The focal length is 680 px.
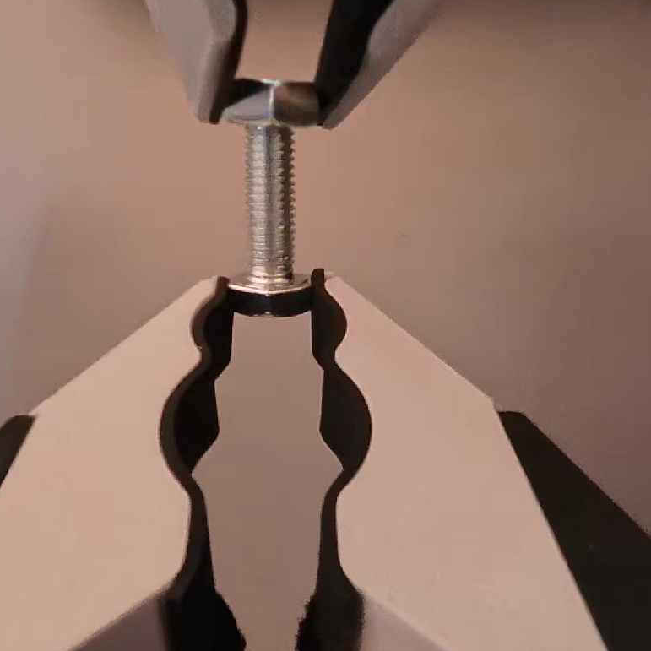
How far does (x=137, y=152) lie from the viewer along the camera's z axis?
1.105 ft

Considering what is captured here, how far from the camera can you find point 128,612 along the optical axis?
6.6 cm

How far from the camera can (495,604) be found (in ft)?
0.230

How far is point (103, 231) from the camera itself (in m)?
0.336

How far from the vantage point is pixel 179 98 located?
33.4 centimetres

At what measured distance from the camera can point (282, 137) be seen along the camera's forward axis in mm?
123

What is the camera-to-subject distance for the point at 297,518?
286 millimetres

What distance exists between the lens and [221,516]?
29.6 centimetres
